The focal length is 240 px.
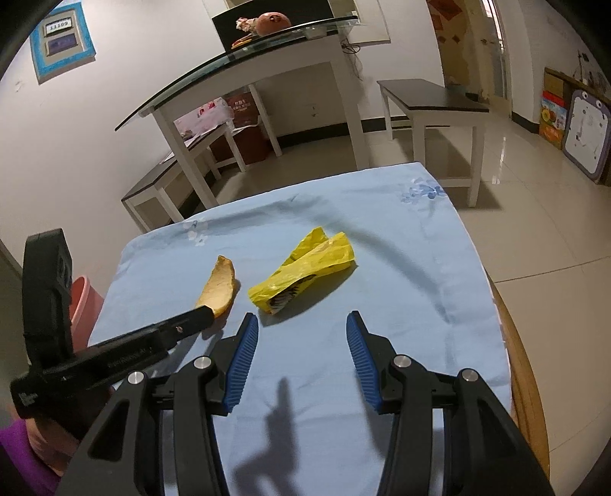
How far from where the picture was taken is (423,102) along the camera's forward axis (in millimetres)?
610

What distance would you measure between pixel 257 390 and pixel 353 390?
68mm

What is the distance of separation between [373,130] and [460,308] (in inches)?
71.27

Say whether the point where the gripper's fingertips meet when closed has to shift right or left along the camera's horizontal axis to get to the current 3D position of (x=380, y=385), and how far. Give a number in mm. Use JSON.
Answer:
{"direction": "right", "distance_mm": 24}

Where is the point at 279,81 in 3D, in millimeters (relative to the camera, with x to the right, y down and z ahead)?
(-180, -1305, 1367)

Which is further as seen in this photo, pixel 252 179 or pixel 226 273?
pixel 252 179

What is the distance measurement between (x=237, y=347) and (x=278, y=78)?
186.2 centimetres

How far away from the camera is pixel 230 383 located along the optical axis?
2.79 inches

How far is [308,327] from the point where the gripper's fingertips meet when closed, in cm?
4.6

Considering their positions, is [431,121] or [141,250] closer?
[141,250]

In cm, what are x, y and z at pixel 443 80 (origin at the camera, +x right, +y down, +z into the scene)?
(104.4, -133.9, 114.5)

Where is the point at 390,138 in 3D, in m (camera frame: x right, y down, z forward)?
(0.597, -0.836, 1.398)

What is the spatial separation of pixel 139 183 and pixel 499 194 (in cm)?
185.2

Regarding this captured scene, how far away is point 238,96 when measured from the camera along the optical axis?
4.490 ft

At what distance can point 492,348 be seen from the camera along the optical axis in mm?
105

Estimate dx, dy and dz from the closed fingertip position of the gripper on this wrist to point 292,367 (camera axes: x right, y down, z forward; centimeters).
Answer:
(-0.9, 4.0, 2.5)

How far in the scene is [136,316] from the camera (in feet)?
0.796

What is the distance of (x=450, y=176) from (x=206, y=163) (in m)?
1.735

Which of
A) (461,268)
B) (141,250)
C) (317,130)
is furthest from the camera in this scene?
(317,130)

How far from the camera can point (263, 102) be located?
1492 mm

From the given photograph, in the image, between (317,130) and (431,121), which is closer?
(431,121)

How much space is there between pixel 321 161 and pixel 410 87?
29.94 inches

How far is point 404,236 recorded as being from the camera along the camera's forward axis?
0.194m

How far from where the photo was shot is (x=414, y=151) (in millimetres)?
718

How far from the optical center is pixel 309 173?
1.374 m

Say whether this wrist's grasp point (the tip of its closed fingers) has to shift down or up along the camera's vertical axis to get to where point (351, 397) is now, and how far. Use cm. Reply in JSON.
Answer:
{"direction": "down", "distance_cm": 5.1}

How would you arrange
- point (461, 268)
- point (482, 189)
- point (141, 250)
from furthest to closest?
1. point (482, 189)
2. point (141, 250)
3. point (461, 268)
